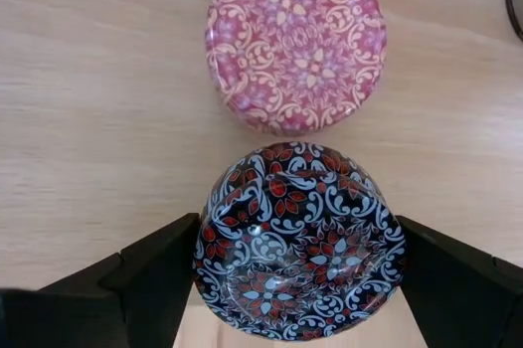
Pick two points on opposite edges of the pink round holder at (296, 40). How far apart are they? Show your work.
Real size ≈ 5.8 cm
Opposite edges: (208, 63), (382, 63)
Apparent size = 382 - 208 = 174 px
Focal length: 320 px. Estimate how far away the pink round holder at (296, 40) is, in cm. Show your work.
Depth = focal length · real size / apparent size = 320 · 5.8 / 174 = 10.7 cm
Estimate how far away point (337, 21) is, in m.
0.11
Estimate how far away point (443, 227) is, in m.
0.15
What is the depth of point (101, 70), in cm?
13.7
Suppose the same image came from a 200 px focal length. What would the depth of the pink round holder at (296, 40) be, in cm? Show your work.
Depth = focal length · real size / apparent size = 200 · 5.8 / 174 = 6.7 cm
